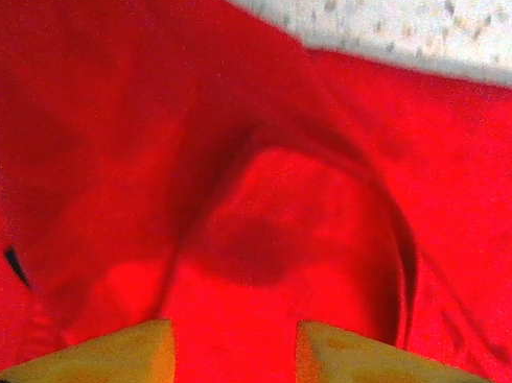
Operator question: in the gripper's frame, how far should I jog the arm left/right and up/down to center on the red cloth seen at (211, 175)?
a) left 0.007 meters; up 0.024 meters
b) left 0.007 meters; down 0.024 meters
a
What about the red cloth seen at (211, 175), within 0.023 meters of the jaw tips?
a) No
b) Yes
a
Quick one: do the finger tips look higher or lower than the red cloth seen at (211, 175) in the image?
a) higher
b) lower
b
